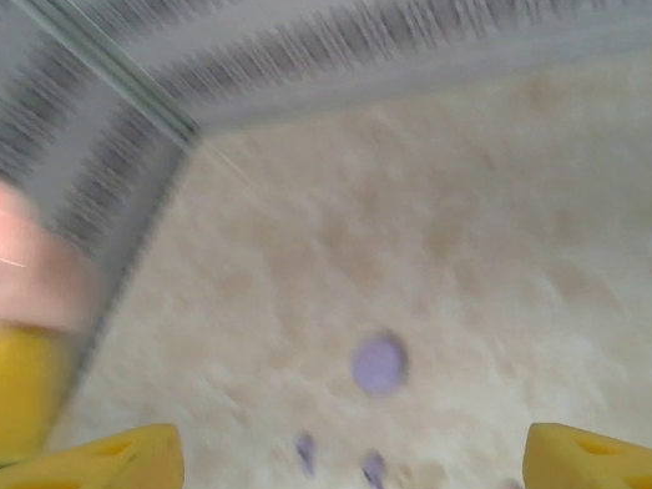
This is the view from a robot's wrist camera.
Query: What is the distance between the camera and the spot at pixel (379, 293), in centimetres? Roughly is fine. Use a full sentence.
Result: From the viewpoint of this photo, the spot at pixel (379, 293) is 48 centimetres away.
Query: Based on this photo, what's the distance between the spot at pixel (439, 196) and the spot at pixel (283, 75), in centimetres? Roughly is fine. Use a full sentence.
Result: The actual distance between the spot at pixel (439, 196) and the spot at pixel (283, 75) is close to 33 centimetres.
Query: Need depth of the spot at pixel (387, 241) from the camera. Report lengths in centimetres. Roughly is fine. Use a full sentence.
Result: The range from the camera to the spot at pixel (387, 241) is 51 centimetres.
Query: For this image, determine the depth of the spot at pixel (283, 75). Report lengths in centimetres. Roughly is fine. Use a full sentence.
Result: Along the camera's viewing axis, the spot at pixel (283, 75) is 71 centimetres out.
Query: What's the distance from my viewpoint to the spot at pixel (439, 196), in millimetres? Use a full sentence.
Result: Looking through the camera, the spot at pixel (439, 196) is about 506 millimetres away.
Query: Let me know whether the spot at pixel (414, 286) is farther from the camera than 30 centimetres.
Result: yes
